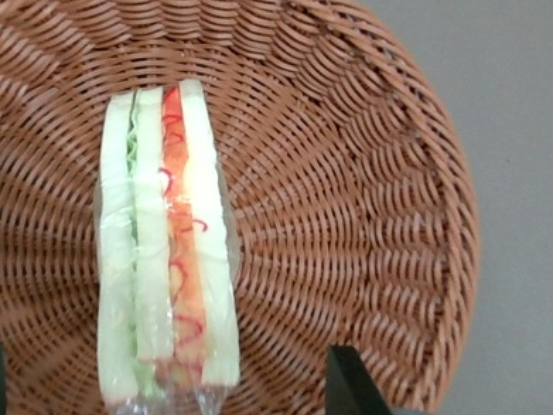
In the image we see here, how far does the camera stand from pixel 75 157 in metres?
0.275

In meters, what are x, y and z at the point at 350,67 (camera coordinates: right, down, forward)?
(0.035, -0.068, 0.268)

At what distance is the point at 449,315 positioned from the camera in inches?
10.81

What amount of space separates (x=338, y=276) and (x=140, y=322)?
145mm

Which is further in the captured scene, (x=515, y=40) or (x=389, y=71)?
(x=515, y=40)

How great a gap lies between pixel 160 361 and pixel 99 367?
0.022 meters

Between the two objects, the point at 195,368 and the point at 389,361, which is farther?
the point at 389,361

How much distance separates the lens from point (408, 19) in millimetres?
318

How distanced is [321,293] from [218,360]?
12.6 cm

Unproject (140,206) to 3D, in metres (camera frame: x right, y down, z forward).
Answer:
(-0.052, -0.001, 0.205)

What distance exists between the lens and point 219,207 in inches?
8.41

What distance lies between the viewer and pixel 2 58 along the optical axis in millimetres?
239

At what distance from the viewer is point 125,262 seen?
197 mm

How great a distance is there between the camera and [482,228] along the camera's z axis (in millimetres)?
341

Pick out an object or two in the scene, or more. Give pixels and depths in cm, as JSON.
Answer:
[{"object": "wrapped sandwich", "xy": [166, 257], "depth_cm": 19.8}]

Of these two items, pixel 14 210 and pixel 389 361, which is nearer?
pixel 14 210

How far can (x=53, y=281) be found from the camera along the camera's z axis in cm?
28.0

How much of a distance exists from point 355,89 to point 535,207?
14.5cm
